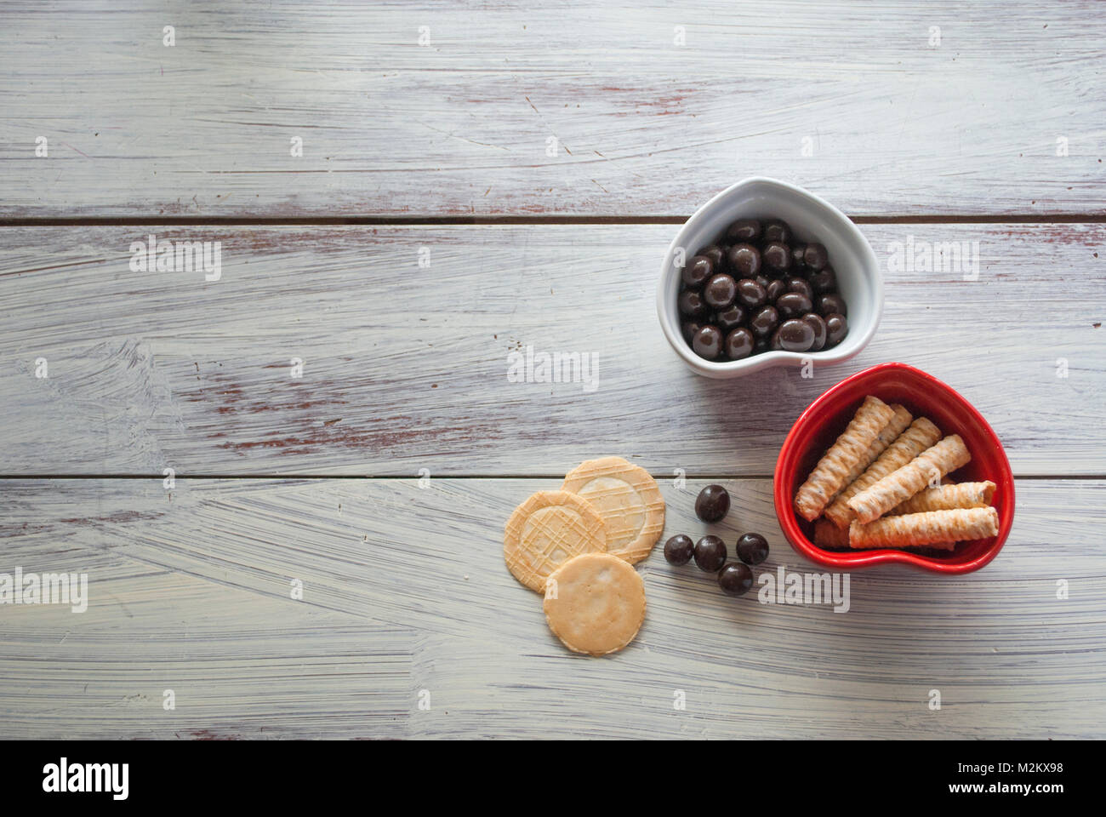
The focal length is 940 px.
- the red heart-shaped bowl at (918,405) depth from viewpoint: 44.8 cm.
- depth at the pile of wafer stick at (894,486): 42.3 cm.
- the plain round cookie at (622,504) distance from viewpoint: 47.9 cm.
